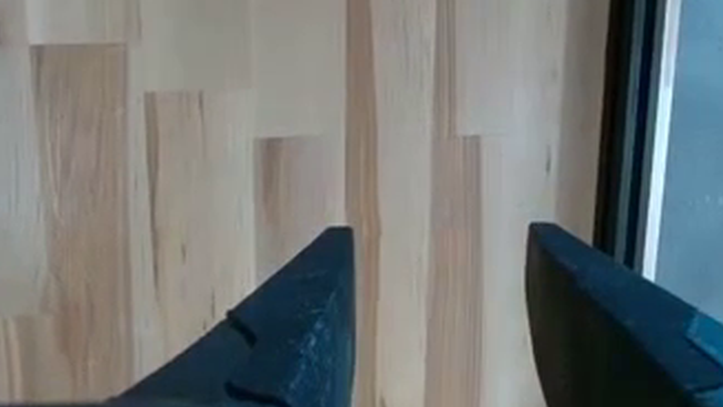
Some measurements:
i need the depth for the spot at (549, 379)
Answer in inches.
Roughly 3.8 in
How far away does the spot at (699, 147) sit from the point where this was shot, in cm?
Roughly 146.9 cm
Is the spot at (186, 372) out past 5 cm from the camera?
Yes
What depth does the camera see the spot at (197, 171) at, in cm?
Roughly 32.5 cm
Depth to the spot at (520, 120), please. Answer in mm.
Roughly 364 mm
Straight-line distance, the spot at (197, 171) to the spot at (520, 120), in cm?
Roughly 16.2 cm
